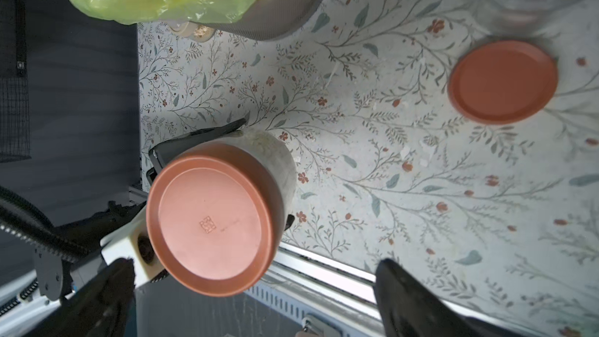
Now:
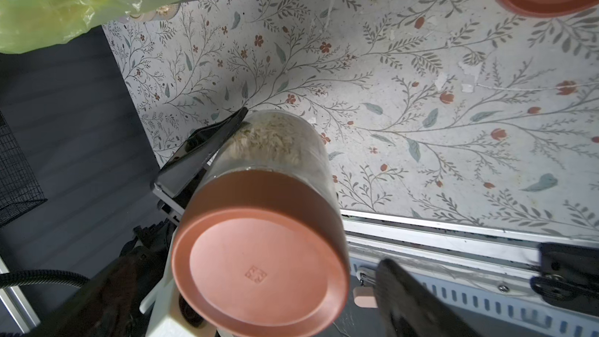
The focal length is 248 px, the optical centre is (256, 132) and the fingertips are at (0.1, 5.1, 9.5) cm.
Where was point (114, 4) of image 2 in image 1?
[183, 8]
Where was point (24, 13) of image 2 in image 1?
out of view
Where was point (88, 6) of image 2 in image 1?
[166, 3]
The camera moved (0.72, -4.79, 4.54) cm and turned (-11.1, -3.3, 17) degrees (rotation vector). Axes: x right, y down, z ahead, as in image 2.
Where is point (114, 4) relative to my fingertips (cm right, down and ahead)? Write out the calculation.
In image 1: (183, 8)
Lens distortion: small, but non-square pixels can throw off triangulation
Depth ≈ 17.4 cm
Right of the camera ≈ -10.0 cm
Down from the camera ≈ -8.4 cm
From the fingertips = (right, down, depth) - fingertips = (-10.0, -8.4, 17.4) - (0.1, 5.1, 9.5) = (-10.1, -13.5, 7.9) cm
Would closing now pinch that exact spot? no
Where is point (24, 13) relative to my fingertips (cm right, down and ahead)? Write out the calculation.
In image 1: out of view, so can't triangulate
Depth ≈ 14.5 cm
Right of the camera ≈ -13.6 cm
Down from the camera ≈ -6.5 cm
From the fingertips = (right, down, depth) - fingertips = (-13.6, -6.5, 14.5) - (0.1, 5.1, 9.5) = (-13.7, -11.6, 5.0) cm
Would closing now pinch that exact spot? no
